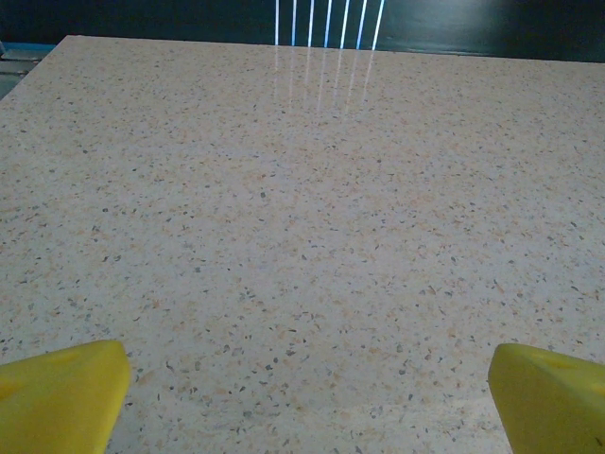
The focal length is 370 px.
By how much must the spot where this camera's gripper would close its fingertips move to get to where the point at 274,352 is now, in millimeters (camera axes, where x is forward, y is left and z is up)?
(83, 15, -26)

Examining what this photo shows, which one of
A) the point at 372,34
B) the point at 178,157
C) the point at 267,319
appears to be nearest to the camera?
the point at 267,319

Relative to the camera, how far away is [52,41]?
40.9cm

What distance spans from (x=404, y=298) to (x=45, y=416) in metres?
0.169

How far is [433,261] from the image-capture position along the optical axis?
0.719 feet

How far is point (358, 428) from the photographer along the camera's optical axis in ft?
0.512

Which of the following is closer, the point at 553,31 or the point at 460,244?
the point at 460,244

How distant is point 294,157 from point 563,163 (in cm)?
21.9

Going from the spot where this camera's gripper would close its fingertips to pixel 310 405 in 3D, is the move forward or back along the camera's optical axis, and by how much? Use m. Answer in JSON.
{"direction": "forward", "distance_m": 0.068}

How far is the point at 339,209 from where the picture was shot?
9.58 inches

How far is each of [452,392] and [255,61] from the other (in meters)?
0.349

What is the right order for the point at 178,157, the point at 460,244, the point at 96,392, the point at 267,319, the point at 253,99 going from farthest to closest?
1. the point at 253,99
2. the point at 178,157
3. the point at 460,244
4. the point at 267,319
5. the point at 96,392

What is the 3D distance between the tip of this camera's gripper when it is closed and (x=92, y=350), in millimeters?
50

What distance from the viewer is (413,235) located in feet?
0.761

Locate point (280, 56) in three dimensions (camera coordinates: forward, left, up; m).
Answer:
(0.393, 0.024, 0.182)

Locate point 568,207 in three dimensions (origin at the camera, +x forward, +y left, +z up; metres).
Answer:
(0.260, -0.190, 0.013)

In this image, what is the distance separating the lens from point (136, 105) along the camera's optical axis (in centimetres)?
31.2

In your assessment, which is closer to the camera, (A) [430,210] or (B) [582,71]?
(A) [430,210]

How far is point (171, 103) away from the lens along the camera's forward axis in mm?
317

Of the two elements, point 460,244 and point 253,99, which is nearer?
point 460,244

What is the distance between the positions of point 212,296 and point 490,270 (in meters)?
0.161

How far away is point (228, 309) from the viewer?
190 millimetres

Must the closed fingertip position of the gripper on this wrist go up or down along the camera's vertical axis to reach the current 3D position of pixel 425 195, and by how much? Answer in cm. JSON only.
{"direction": "up", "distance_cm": 5.6}

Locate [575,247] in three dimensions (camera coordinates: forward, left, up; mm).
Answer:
(235, -176, -13)

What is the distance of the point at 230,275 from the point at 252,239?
1.11 inches

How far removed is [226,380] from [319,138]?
0.197 meters

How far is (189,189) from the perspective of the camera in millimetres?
247
